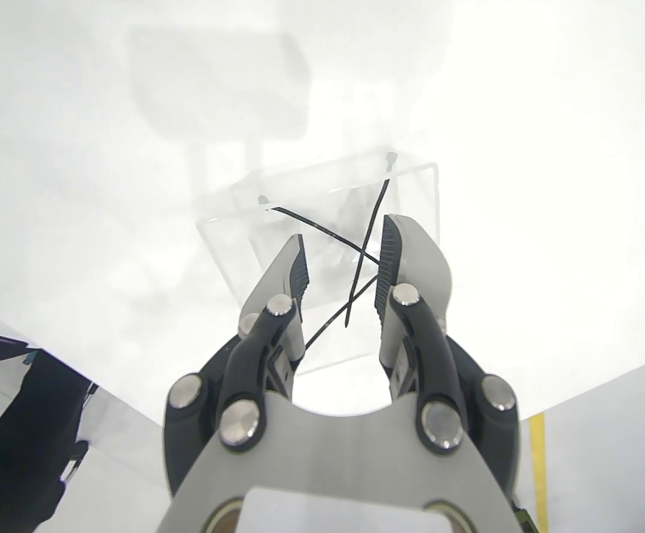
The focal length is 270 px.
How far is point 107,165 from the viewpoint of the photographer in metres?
0.124

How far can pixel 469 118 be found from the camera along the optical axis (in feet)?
0.398

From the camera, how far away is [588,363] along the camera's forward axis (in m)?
0.247

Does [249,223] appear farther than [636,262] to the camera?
No

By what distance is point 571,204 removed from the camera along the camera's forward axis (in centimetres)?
15.2

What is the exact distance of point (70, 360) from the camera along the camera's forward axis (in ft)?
0.609

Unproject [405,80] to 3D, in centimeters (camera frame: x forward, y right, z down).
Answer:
(11.1, 3.9, -8.7)

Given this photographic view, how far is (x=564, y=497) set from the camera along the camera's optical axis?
213.5cm

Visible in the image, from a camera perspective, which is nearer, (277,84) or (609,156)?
(277,84)

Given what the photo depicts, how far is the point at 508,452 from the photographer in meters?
0.059

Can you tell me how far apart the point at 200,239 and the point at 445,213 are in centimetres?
13.9

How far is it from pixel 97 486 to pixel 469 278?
1.894 m

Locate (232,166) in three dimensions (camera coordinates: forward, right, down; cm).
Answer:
(12.7, -4.3, -4.9)

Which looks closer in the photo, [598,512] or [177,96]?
[177,96]

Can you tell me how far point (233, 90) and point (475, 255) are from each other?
0.544 ft

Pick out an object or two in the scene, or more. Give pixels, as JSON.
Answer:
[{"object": "small clear box", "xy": [248, 225]}]

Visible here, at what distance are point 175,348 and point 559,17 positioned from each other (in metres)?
0.273

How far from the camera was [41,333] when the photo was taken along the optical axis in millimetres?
171
